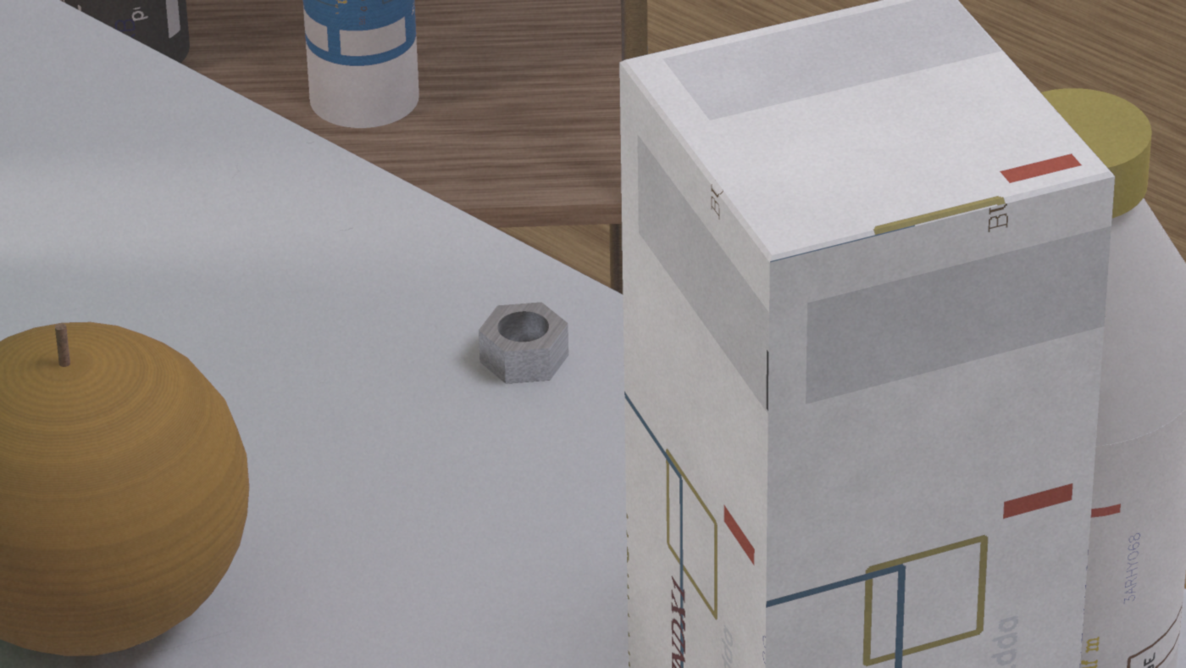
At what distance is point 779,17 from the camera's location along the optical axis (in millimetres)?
2932

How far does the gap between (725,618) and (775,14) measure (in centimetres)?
216.6

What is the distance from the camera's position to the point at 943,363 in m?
0.748

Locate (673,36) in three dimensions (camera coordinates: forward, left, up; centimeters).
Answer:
(291.5, -5.6, 20.8)

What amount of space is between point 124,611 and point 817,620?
20.6cm

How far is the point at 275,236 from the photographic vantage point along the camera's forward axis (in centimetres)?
108.3

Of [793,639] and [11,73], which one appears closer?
[793,639]

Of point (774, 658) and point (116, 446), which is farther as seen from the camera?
point (116, 446)

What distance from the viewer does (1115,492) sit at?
0.874 metres

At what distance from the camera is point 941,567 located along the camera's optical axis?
0.777 meters

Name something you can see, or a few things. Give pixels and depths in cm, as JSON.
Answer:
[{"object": "nut", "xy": [523, 342], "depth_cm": 102.7}]

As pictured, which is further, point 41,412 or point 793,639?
point 41,412

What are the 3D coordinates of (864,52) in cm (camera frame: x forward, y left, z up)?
(77.0, -5.0, 5.2)

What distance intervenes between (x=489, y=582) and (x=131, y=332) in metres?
0.103

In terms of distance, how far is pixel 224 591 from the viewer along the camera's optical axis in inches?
38.13

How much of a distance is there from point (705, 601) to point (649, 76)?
0.104m

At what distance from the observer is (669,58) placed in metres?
0.770

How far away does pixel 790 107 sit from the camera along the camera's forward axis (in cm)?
75.6
